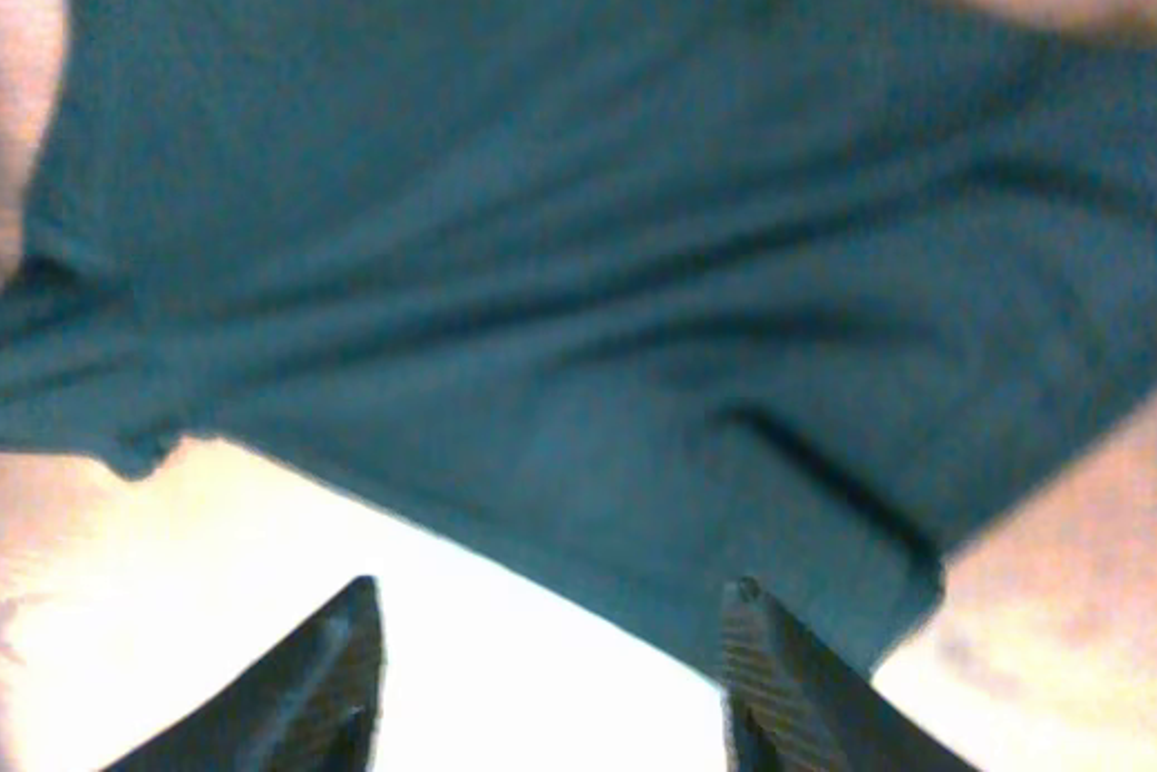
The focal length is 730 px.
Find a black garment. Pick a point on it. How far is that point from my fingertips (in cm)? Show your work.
Where the fingertips would meet: pixel (553, 632), depth: about 9.5 cm
Black garment: pixel (674, 266), depth: about 36.1 cm
Ahead = object depth - fingertip depth = 36.1 - 9.5 = 26.6 cm
Right of the fingertips: about 6.0 cm
Down from the fingertips: about -8.5 cm
Straight-line distance = sqrt(ahead^2 + right^2 + down^2) = sqrt(26.6^2 + 6.0^2 + (-8.5)^2) = 28.6 cm
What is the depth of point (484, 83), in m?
0.372
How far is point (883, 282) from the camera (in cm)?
34.0
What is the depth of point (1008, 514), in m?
0.340
